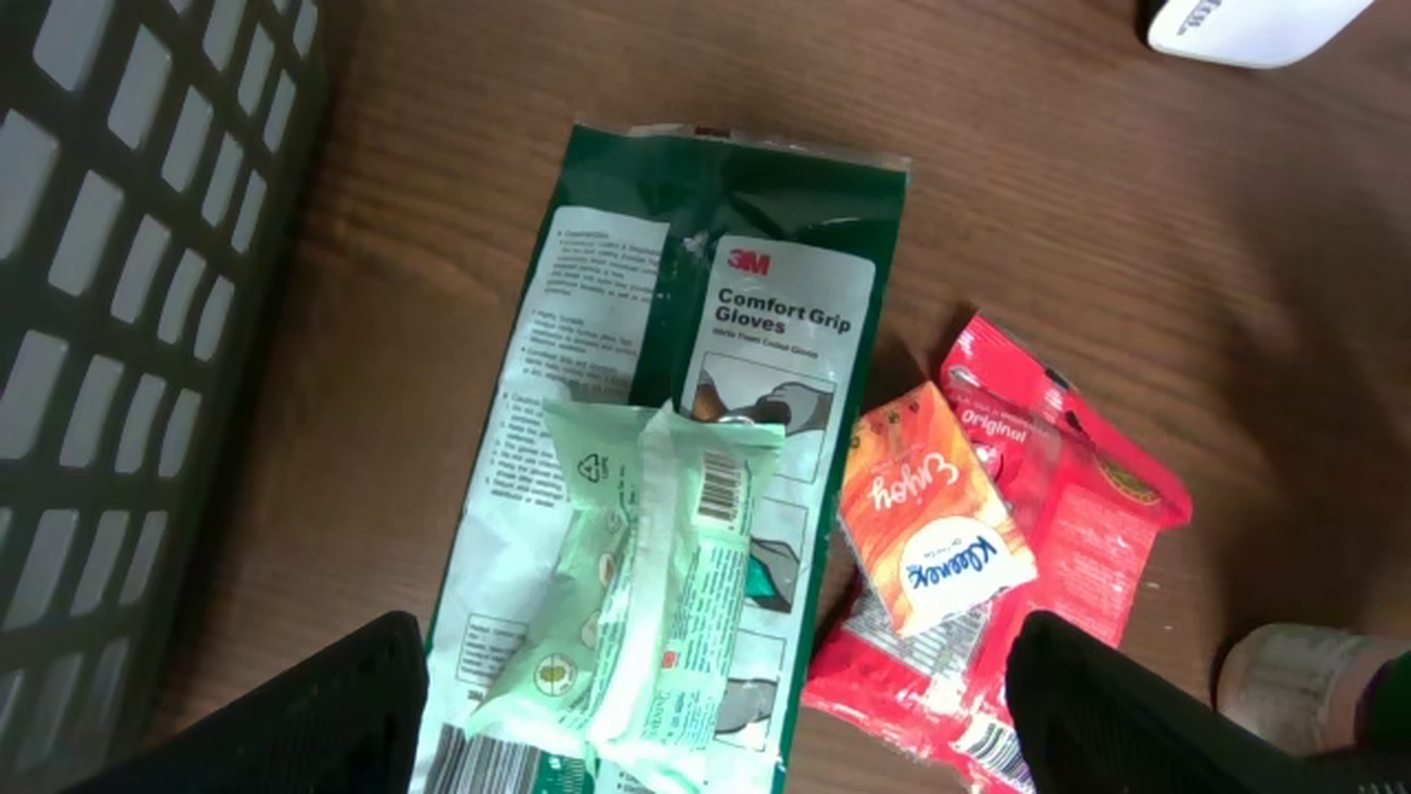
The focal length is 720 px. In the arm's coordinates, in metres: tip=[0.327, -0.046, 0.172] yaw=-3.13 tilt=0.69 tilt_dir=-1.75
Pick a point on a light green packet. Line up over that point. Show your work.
Light green packet: pixel (609, 684)
Going straight down, the gripper lands at: (640, 598)
Gap right in the image: about -0.008 m
Gap up in the image: about -0.026 m
Image right, in the arm's axes = (cos(yaw), sin(yaw)) = (cos(-3.13), sin(-3.13)) = (-1.000, -0.012)
Image up, in the arm's axes = (-sin(yaw), cos(yaw)) = (0.012, -1.000)
Move = gap right * image right + gap up * image up = -0.008 * (-1.000, -0.012) + (-0.026) * (0.012, -1.000) = (0.008, 0.026) m
New position = tip + move = (0.327, -0.046) + (0.008, 0.026) = (0.335, -0.020) m
Distance to move = sqrt(0.008^2 + 0.026^2) = 0.027 m
Lined up already (within 0.02 m)? 0.027 >= 0.02, so no
